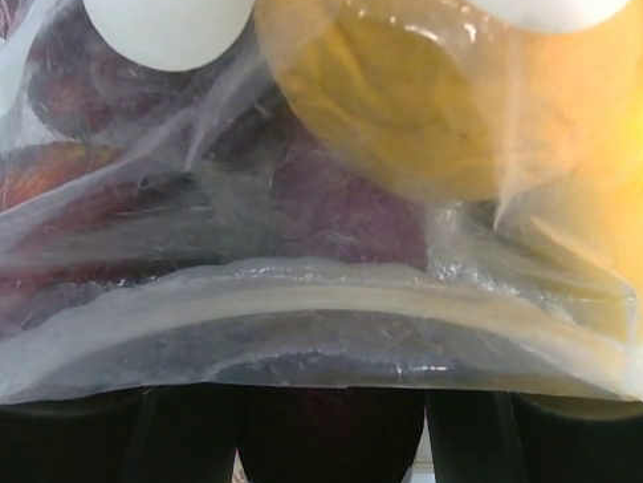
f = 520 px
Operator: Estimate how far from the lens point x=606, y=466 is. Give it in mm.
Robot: Looks like 38 millimetres.
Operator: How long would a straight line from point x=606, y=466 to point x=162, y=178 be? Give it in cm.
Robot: Just about 4.9 centimetres.
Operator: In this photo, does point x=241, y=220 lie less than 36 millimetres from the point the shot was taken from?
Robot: nope
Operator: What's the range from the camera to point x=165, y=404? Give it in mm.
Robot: Estimated at 69 millimetres.
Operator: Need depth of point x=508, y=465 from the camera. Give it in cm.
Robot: I'd say 5.1 centimetres.
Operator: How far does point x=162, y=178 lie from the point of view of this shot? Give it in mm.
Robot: 58 millimetres.
